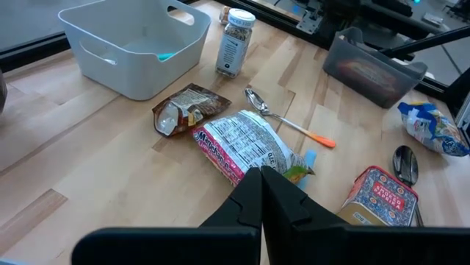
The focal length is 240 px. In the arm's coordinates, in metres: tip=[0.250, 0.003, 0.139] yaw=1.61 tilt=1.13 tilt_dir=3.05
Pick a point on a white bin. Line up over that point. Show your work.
White bin: pixel (121, 32)
Where the gripper would land: below the image
Gap right in the image ≈ -0.193 m
Gap up in the image ≈ 0.375 m
Image right, in the arm's axes = (cos(yaw), sin(yaw)) = (cos(1.61), sin(1.61)) = (-0.039, 0.999)
Image up, in the arm's axes = (-sin(yaw), cos(yaw)) = (-0.999, -0.039)
Move = gap right × image right + gap up × image up = -0.193 × (-0.039, 0.999) + 0.375 × (-0.999, -0.039) = (-0.367, -0.207) m
New position = tip + move = (0.250, 0.003) + (-0.367, -0.207) = (-0.117, -0.204) m
Length of the move = √((-0.367)² + (-0.207)²) = 0.421 m
Lined up before moving (within 0.02 m)? 0.421 ≥ 0.02, so no
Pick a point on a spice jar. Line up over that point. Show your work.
Spice jar: pixel (237, 32)
Where the gripper would land: below the image
Gap right in the image ≈ 0.009 m
Gap up in the image ≈ 0.324 m
Image right, in the arm's axes = (cos(yaw), sin(yaw)) = (cos(1.61), sin(1.61)) = (-0.039, 0.999)
Image up, in the arm's axes = (-sin(yaw), cos(yaw)) = (-0.999, -0.039)
Move = gap right × image right + gap up × image up = 0.009 × (-0.039, 0.999) + 0.324 × (-0.999, -0.039) = (-0.324, -0.004) m
New position = tip + move = (0.250, 0.003) + (-0.324, -0.004) = (-0.074, -0.001) m
Length of the move = √((-0.324)² + (-0.004)²) = 0.324 m
Lined up before moving (within 0.02 m)? 0.324 ≥ 0.02, so no
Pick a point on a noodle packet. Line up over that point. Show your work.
Noodle packet: pixel (194, 103)
Where the gripper would land: below the image
Gap right in the image ≈ -0.038 m
Gap up in the image ≈ 0.215 m
Image right, in the arm's axes = (cos(yaw), sin(yaw)) = (cos(1.61), sin(1.61)) = (-0.039, 0.999)
Image up, in the arm's axes = (-sin(yaw), cos(yaw)) = (-0.999, -0.039)
Move = gap right × image right + gap up × image up = -0.038 × (-0.039, 0.999) + 0.215 × (-0.999, -0.039) = (-0.213, -0.046) m
New position = tip + move = (0.250, 0.003) + (-0.213, -0.046) = (0.037, -0.043) m
Length of the move = √((-0.213)² + (-0.046)²) = 0.218 m
Lined up before moving (within 0.02 m)? 0.218 ≥ 0.02, so no
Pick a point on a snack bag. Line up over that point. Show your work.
Snack bag: pixel (429, 127)
Where the gripper would land: below the image
Gap right in the image ≈ 0.351 m
Gap up in the image ≈ 0.220 m
Image right, in the arm's axes = (cos(yaw), sin(yaw)) = (cos(1.61), sin(1.61)) = (-0.039, 0.999)
Image up, in the arm's axes = (-sin(yaw), cos(yaw)) = (-0.999, -0.039)
Move = gap right × image right + gap up × image up = 0.351 × (-0.039, 0.999) + 0.220 × (-0.999, -0.039) = (-0.233, 0.342) m
New position = tip + move = (0.250, 0.003) + (-0.233, 0.342) = (0.017, 0.345) m
Length of the move = √((-0.233)² + 0.342²) = 0.414 m
Lined up before moving (within 0.02 m)? 0.414 ≥ 0.02, so no
